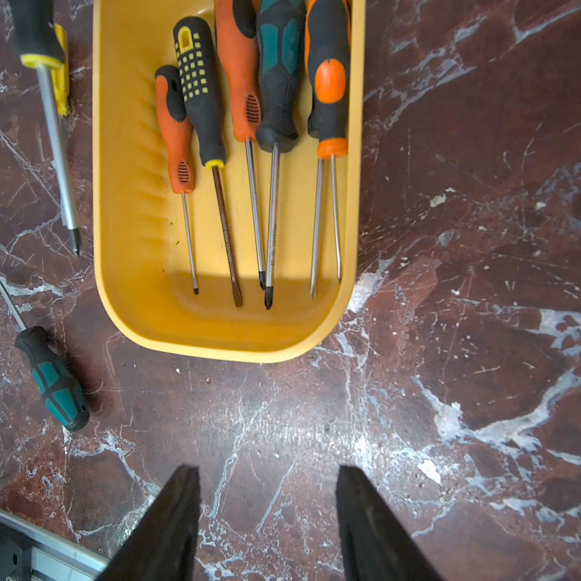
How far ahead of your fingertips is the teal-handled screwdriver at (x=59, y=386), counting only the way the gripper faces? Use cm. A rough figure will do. 16
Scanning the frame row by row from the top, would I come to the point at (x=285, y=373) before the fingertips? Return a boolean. True
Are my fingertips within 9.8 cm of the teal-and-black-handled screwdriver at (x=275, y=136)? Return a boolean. False
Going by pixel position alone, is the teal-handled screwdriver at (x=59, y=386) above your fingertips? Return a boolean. True
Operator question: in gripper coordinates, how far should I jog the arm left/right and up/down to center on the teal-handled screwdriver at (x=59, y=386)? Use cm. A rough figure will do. 18 to the left, then 11 down
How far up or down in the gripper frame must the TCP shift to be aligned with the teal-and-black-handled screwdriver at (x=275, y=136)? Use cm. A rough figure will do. 8 up
